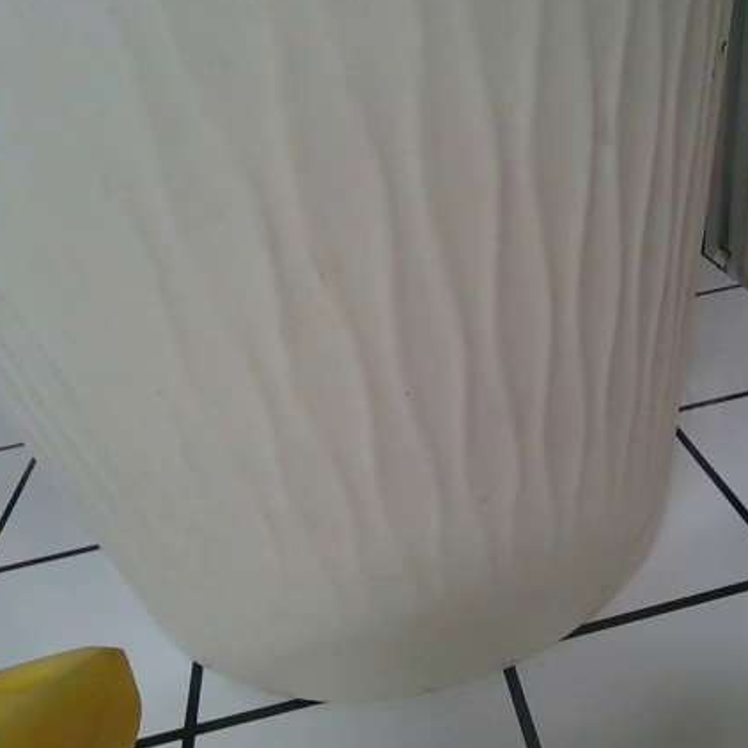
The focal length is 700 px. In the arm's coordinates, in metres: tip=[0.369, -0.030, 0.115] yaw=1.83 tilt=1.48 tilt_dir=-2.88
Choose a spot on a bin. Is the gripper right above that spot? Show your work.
Bin: pixel (337, 309)
Going straight down, the gripper lands: below the picture
Offset right in the picture ≈ -0.020 m
Offset up in the picture ≈ 0.063 m
Picture right, in the arm's axes = (cos(yaw), sin(yaw)) = (cos(1.83), sin(1.83)) = (-0.256, 0.967)
Picture up, in the arm's axes = (-sin(yaw), cos(yaw)) = (-0.967, -0.256)
Move = offset right × picture right + offset up × picture up = -0.020 × (-0.256, 0.967) + 0.063 × (-0.967, -0.256) = (-0.056, -0.035) m
Target = tip + move = (0.369, -0.030) + (-0.056, -0.035) = (0.313, -0.065) m
Distance to move = √((-0.056)² + (-0.035)²) = 0.066 m
Lined up (within 0.02 m)? 0.066 ≥ 0.02, so no
